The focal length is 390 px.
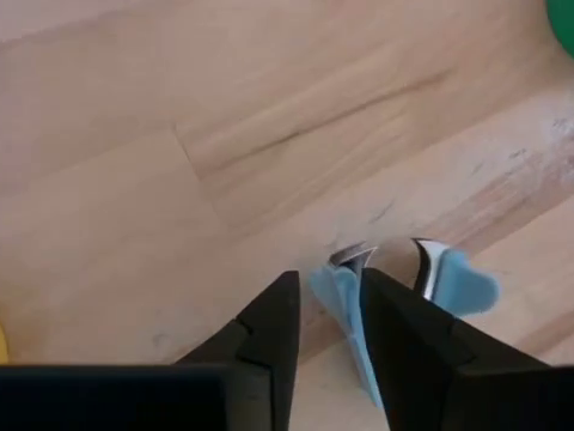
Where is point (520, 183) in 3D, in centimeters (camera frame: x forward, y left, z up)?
(17.4, -10.7, 1.4)

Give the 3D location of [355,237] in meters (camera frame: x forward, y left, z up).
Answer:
(0.151, -0.027, -0.009)

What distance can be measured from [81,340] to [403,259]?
11.9 cm

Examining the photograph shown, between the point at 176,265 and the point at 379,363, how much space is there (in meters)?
0.077

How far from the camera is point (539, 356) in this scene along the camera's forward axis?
161 mm

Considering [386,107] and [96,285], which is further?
[386,107]

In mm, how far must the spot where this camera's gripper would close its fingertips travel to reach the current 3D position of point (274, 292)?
26

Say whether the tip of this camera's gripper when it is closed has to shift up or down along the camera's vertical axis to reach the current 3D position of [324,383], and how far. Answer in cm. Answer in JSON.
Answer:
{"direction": "down", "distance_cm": 4.2}

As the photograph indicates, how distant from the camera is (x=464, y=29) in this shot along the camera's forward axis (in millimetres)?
181

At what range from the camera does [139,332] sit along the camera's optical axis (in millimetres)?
127

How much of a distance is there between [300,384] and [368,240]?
0.195ft

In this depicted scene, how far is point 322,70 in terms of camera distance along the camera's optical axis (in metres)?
0.160

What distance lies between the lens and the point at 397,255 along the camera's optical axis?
15.4 cm

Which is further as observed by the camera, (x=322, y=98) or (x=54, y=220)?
(x=322, y=98)

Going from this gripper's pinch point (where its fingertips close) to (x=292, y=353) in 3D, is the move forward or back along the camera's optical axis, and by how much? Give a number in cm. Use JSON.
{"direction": "back", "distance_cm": 2.7}

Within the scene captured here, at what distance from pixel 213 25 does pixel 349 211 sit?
9.1 centimetres

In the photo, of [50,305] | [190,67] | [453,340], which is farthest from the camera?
[190,67]

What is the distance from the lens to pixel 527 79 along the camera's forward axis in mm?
185

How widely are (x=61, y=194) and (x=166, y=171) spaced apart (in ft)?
0.114

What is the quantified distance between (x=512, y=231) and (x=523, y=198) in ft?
0.057

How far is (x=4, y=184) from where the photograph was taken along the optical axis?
0.410ft

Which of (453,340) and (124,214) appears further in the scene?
(124,214)

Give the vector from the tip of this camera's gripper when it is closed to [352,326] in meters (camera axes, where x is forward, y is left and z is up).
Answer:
(0.014, -0.009, -0.016)

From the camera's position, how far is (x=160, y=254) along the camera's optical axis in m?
0.133

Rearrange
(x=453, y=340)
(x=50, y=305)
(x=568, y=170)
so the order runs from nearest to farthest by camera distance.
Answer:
1. (x=453, y=340)
2. (x=50, y=305)
3. (x=568, y=170)

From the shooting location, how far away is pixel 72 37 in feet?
0.453

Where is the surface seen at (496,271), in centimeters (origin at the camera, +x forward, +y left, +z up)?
(16.3, -9.0, -2.4)
